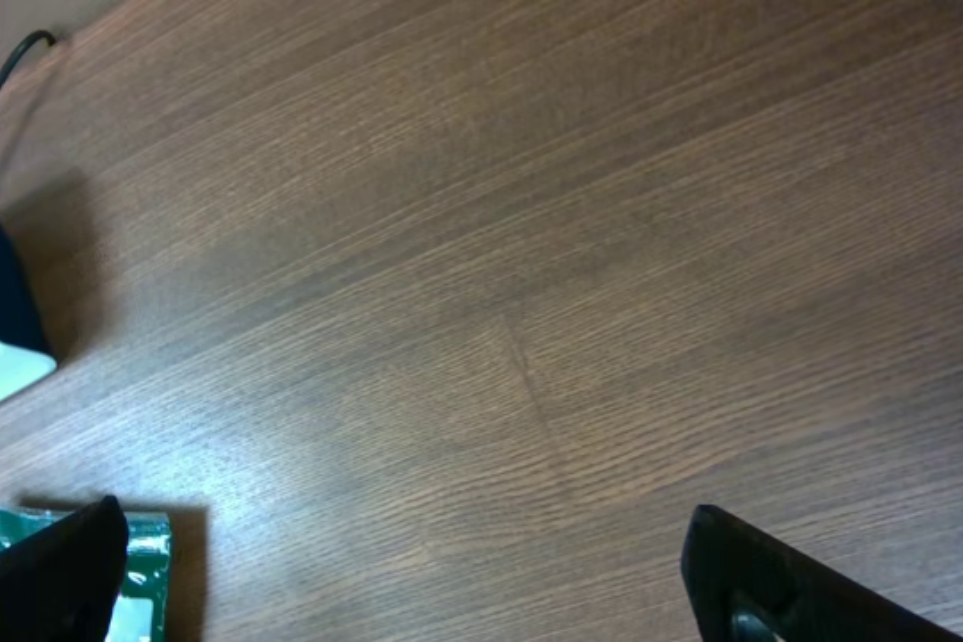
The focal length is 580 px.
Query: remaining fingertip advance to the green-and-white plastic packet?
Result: About 174 millimeters.
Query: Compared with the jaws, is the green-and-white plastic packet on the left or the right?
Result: Left, I think.
